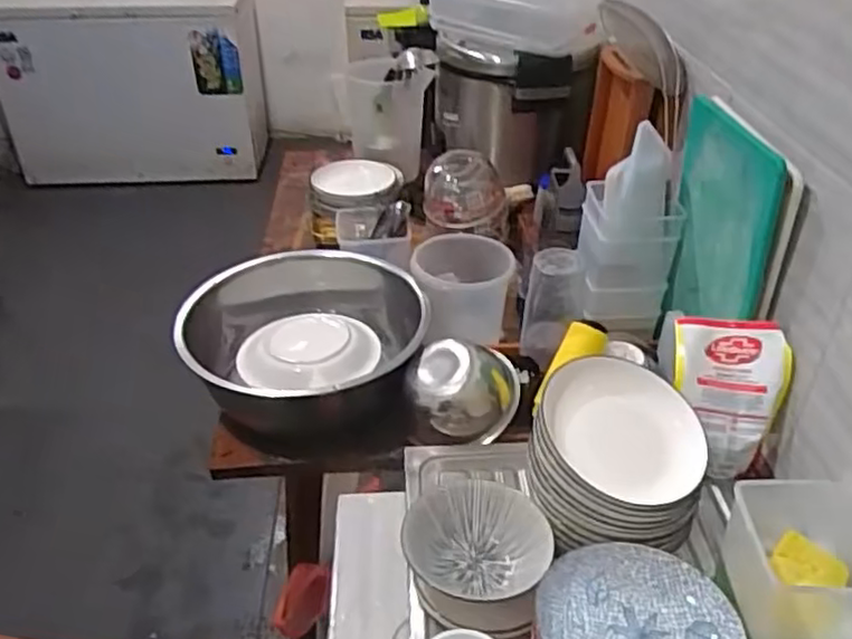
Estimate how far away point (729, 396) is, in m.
0.927
